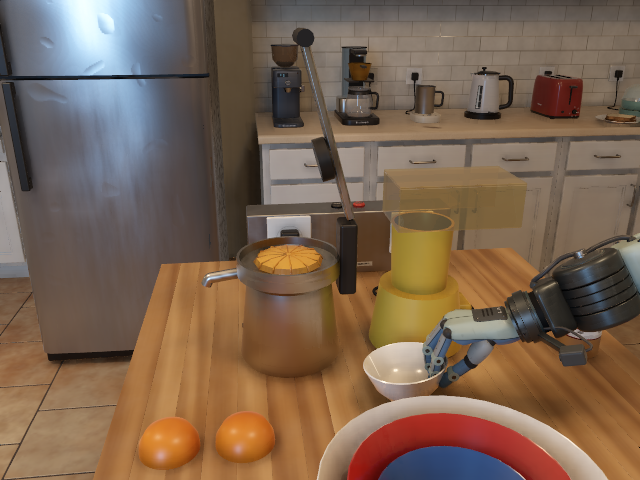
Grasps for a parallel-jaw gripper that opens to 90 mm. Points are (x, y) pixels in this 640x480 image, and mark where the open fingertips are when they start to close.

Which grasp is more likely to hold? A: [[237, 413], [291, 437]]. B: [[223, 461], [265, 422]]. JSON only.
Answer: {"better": "B", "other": "slips"}

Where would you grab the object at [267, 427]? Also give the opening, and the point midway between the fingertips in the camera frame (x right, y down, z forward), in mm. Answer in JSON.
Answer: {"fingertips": [[207, 445], [282, 437]], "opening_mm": 89, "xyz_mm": [-89, 241, 707]}

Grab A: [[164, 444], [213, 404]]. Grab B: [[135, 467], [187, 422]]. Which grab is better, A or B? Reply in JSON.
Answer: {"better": "B", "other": "finger_hits_object"}

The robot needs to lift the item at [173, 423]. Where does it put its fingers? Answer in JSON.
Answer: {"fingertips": [[129, 455], [208, 439]]}

